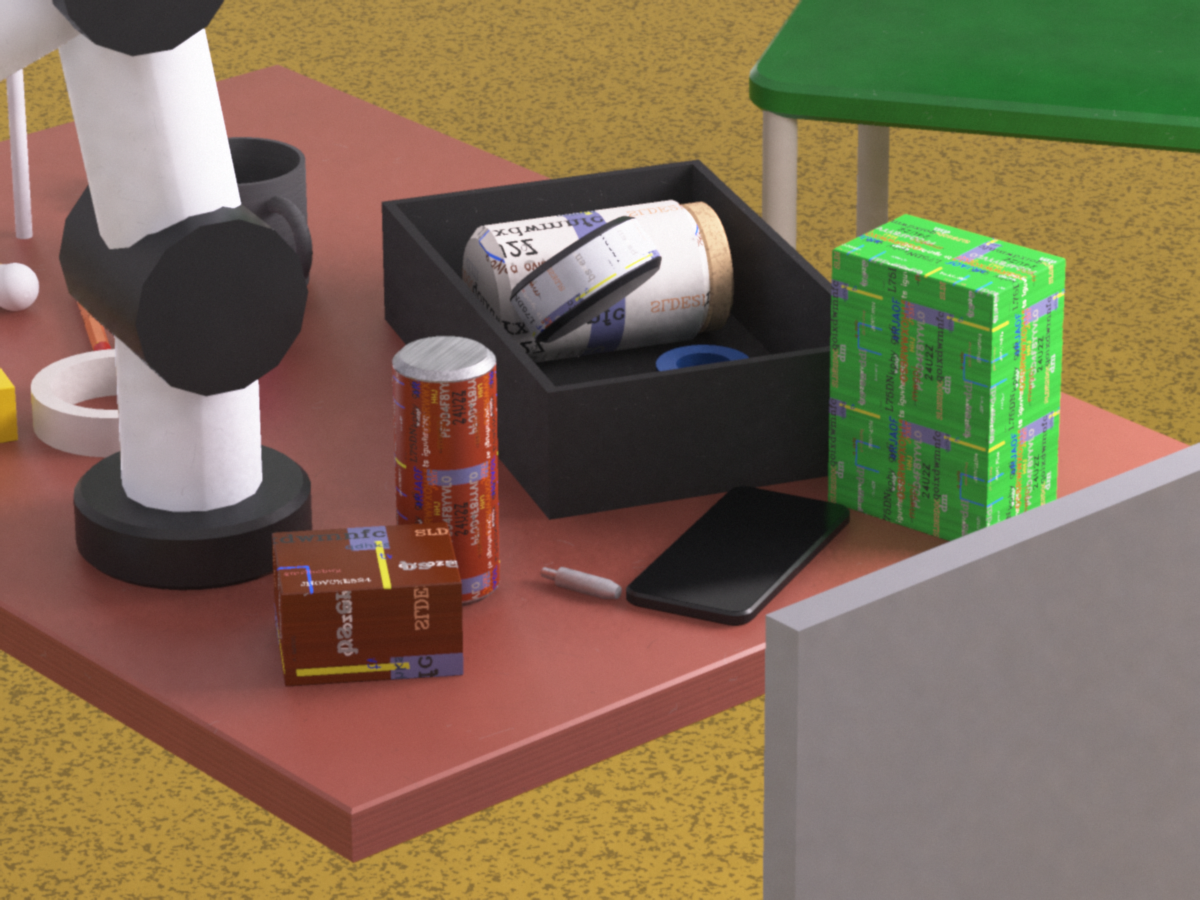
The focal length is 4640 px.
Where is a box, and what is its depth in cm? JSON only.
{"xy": [944, 377], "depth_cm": 244.3}
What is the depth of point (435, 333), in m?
2.67
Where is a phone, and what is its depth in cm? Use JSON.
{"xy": [738, 556], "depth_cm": 244.5}
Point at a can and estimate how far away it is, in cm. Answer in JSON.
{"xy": [450, 451], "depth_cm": 236.9}
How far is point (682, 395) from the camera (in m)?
2.50
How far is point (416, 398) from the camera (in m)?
2.36
